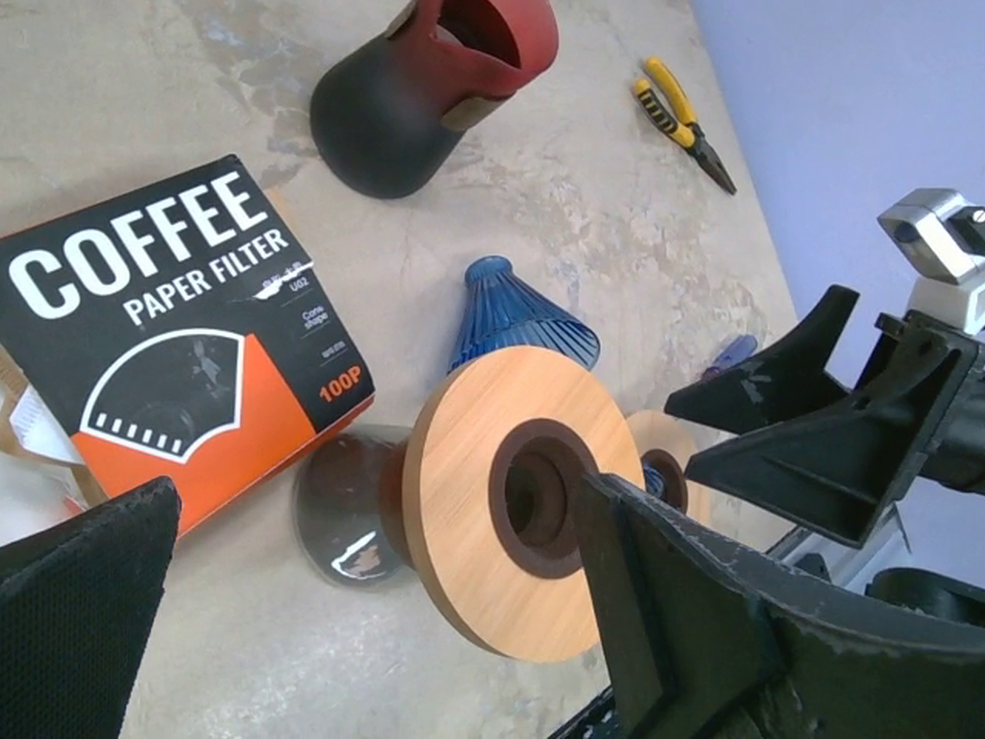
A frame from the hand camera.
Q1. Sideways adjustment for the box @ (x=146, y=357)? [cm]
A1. 10.3 centimeters to the left

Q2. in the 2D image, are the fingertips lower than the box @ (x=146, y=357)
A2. yes

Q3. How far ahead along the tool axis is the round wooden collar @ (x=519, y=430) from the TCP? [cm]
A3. roughly 7.1 centimeters

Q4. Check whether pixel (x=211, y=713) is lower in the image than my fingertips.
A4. yes

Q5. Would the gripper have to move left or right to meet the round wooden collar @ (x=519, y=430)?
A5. right

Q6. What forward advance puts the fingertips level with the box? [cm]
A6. roughly 10.1 centimeters

